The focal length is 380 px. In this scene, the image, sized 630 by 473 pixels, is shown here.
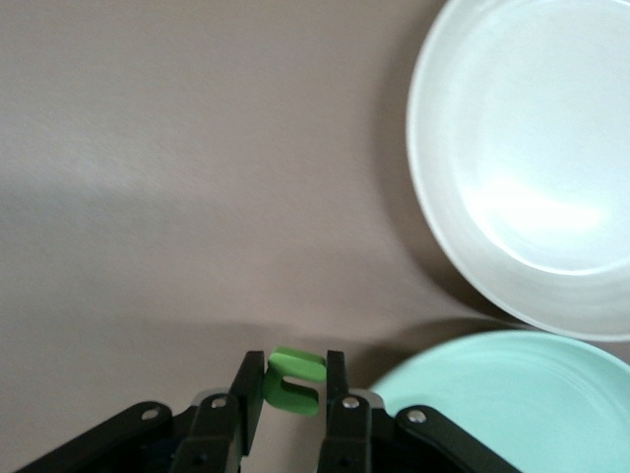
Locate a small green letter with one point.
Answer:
[292, 381]

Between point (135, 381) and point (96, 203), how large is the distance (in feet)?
0.310

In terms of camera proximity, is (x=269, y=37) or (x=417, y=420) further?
(x=269, y=37)

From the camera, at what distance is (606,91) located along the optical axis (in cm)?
20.0

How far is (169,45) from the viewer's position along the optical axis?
193 millimetres

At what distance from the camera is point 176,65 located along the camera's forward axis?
193 mm

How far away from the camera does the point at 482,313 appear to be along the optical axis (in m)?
0.205

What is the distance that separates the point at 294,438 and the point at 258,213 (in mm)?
121

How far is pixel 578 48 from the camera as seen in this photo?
198mm

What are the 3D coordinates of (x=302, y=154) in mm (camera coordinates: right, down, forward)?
(-8, -45, 198)

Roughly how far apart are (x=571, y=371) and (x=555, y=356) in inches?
0.60

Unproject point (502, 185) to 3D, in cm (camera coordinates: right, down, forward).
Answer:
(9.7, -2.9, 19.9)

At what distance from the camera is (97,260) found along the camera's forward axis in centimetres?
19.5

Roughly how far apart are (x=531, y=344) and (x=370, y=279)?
84mm

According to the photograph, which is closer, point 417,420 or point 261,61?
point 417,420

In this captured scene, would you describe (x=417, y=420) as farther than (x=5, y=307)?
No

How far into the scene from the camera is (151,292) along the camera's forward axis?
197 mm

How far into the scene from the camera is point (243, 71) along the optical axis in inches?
7.68
